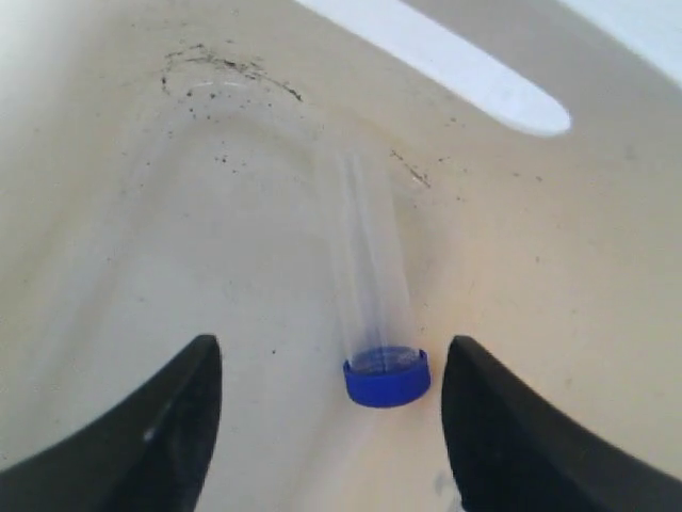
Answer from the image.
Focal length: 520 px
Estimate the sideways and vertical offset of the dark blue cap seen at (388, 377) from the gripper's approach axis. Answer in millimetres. The gripper should go 20 millimetres right and 50 millimetres down.
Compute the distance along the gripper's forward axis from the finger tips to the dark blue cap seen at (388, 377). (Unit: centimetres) Approximately 6.8 centimetres.
